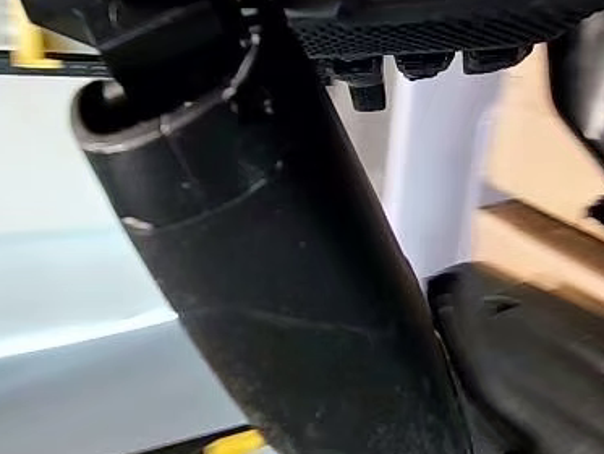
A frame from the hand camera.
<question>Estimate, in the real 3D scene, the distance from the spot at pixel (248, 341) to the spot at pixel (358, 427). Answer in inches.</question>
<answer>1.1 inches.</answer>
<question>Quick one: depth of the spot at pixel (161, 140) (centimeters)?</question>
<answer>6.2 centimeters.</answer>
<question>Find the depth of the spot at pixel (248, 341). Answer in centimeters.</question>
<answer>7.9 centimeters.</answer>
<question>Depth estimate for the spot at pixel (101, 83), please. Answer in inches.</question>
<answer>2.6 inches.</answer>
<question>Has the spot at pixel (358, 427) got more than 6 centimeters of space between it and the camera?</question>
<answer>Yes.</answer>
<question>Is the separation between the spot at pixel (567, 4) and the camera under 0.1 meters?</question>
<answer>Yes.</answer>
